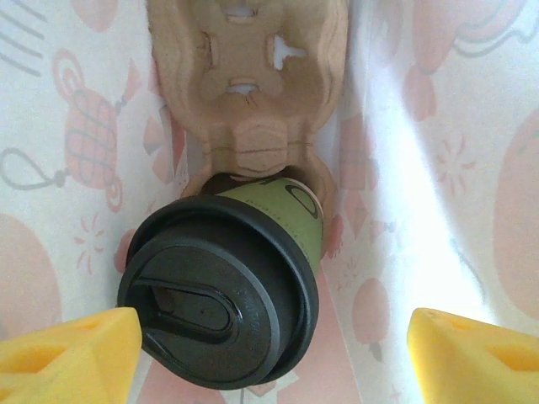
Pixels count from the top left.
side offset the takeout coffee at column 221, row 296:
1.9 cm to the left
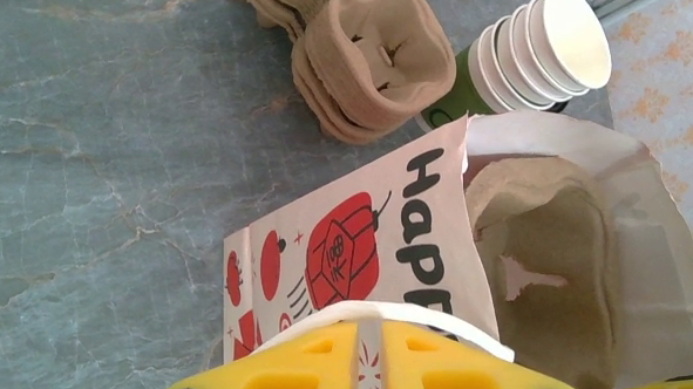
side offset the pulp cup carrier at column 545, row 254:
8.1 cm to the right
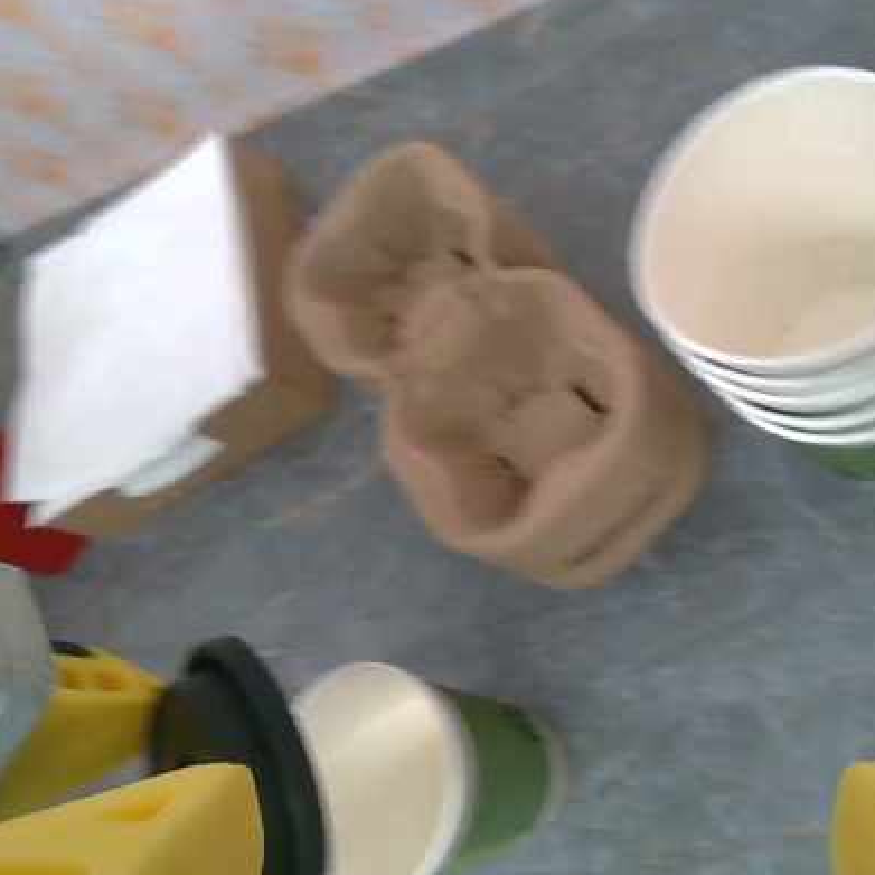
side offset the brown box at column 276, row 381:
15.2 cm to the left
